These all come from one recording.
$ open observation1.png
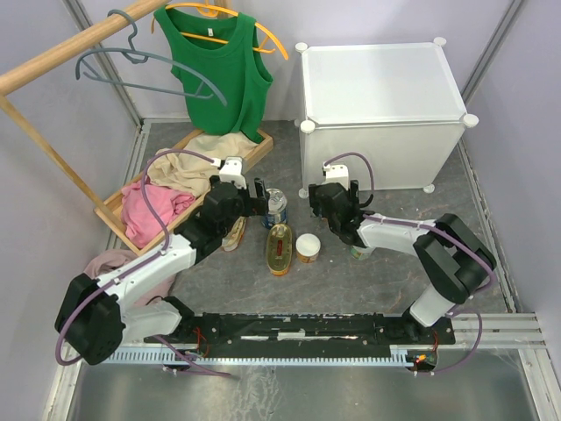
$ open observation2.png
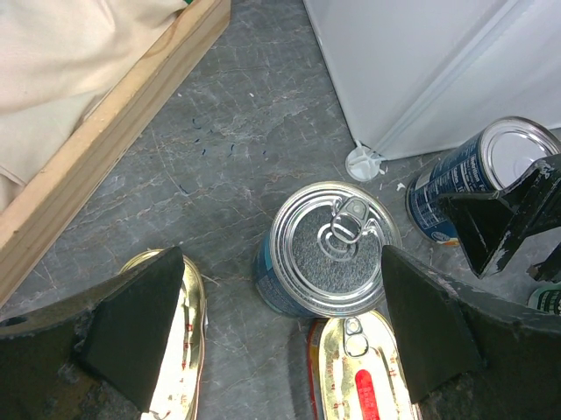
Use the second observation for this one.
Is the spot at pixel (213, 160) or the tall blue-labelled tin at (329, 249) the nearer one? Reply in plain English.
Should be the tall blue-labelled tin at (329, 249).
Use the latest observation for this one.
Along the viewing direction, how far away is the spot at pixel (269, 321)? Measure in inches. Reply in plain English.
Estimated at 11.6 inches.
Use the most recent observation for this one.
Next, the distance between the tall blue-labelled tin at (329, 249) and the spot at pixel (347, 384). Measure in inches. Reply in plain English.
Best guess: 4.5 inches.
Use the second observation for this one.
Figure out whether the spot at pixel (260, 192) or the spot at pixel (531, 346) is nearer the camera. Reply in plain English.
Looks like the spot at pixel (531, 346).
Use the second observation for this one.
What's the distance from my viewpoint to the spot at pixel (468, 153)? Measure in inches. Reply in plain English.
I'd say 10.7 inches.
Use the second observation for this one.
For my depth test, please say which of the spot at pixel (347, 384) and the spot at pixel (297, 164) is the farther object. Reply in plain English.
It would be the spot at pixel (297, 164).
